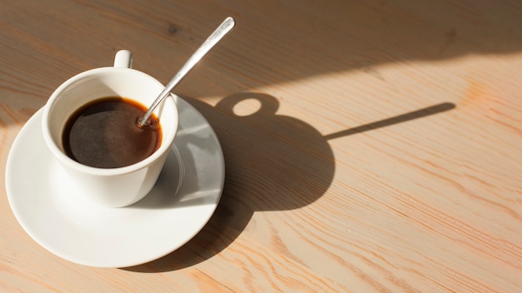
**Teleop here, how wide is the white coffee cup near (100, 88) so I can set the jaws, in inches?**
It measures about 3.2 in.

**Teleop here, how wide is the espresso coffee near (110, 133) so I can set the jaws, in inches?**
It measures about 2.4 in.

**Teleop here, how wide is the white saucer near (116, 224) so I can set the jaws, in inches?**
It measures about 5.2 in.

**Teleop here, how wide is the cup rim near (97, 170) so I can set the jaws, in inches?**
It measures about 3.1 in.

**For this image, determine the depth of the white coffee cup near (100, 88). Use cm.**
59.1 cm or so.

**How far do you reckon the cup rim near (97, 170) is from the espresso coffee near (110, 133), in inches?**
About 1.8 in, straight-line.

